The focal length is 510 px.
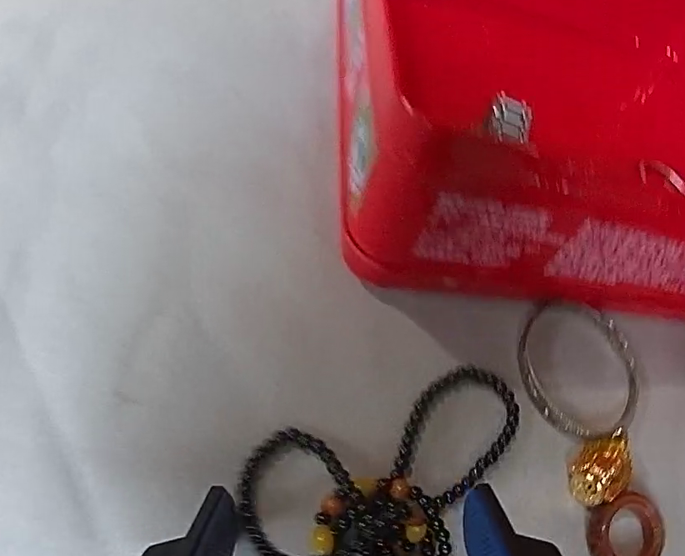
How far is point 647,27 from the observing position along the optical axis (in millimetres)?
284

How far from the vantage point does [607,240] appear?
5.37 inches

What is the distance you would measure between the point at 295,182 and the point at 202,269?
4.7 cm

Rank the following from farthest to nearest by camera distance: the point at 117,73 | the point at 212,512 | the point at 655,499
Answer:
the point at 117,73
the point at 655,499
the point at 212,512

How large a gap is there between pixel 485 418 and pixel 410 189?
0.234 ft

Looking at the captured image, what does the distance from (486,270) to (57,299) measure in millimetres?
131

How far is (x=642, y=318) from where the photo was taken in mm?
178

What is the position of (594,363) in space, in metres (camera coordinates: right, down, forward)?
(0.089, 0.028, 0.162)

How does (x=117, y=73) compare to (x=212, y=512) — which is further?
(x=117, y=73)

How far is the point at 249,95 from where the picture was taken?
0.196 meters

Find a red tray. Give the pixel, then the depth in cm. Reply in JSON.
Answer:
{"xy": [522, 271], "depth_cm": 15.3}

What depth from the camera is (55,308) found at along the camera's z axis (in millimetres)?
137

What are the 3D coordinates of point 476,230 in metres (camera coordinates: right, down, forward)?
(0.036, -0.013, 0.135)

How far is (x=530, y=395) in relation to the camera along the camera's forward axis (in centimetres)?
15.1

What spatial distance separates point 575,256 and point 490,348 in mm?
40

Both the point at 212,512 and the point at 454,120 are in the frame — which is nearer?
the point at 212,512

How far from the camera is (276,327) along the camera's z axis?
0.147 meters

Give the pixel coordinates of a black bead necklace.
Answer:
(390, 536)

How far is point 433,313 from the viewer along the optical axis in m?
0.159
